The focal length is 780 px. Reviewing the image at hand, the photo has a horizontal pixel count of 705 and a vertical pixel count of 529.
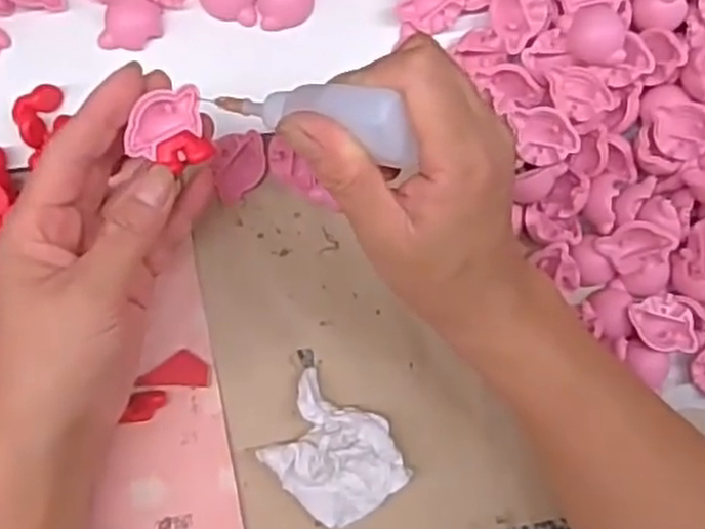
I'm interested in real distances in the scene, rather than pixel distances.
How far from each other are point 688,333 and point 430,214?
0.187 metres

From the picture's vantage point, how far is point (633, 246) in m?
0.397

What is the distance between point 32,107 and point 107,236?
0.369ft

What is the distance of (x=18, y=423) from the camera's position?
30.2 cm

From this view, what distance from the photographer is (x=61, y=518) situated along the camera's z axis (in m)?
0.322

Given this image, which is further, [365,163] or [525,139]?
[525,139]

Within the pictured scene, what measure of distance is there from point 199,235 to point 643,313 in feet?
0.760

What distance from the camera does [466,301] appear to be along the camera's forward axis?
312mm

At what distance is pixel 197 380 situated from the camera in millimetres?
389

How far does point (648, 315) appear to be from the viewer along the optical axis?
1.289 ft

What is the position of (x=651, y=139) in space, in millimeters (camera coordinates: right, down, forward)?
(155, -64, 398)

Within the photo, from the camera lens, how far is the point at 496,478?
1.300 ft

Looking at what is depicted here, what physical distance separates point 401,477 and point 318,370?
0.068m

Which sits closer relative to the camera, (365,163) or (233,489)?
(365,163)

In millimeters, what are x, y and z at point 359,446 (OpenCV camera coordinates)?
(3, 89, 377)

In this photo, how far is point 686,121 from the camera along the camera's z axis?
39.7cm

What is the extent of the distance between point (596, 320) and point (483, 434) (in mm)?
83

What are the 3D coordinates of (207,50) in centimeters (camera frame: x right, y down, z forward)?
(-7.5, -11.0, 40.8)

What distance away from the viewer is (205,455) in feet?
1.262

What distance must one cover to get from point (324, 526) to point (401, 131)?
0.210 meters

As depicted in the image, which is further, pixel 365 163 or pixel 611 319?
pixel 611 319
